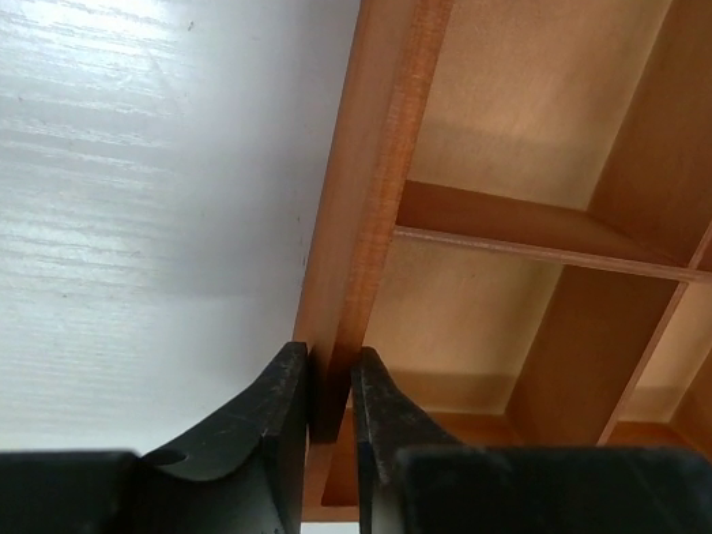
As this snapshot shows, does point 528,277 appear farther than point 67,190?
Yes

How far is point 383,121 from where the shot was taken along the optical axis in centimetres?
10.4

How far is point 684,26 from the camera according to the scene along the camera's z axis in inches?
5.85

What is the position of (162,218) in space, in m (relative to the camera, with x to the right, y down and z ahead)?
(-0.056, -0.014, 0.153)

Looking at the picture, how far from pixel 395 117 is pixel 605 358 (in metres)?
0.104

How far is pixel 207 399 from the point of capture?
18.1cm

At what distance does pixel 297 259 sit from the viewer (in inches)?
6.56

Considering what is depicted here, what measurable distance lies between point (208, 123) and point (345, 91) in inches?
1.49

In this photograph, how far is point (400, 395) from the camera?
100mm

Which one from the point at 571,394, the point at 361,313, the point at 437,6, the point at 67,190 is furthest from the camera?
the point at 571,394

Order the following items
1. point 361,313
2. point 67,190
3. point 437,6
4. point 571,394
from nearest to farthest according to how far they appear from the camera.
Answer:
point 437,6 < point 361,313 < point 67,190 < point 571,394

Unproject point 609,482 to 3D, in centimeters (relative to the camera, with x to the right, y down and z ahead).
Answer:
(1.6, 1.3, 3.2)

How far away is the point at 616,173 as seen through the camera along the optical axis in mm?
164

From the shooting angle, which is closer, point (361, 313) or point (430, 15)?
point (430, 15)

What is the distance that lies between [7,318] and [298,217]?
0.301ft

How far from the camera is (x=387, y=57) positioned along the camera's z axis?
0.108 metres

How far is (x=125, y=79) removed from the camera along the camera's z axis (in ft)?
0.451

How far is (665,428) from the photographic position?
0.224 metres

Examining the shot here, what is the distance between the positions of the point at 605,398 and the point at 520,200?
0.212 ft

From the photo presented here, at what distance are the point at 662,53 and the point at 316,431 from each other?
142mm

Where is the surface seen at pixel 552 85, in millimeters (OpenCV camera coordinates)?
(57, -52, 156)

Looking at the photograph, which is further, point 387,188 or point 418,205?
point 418,205

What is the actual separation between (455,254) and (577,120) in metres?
0.054
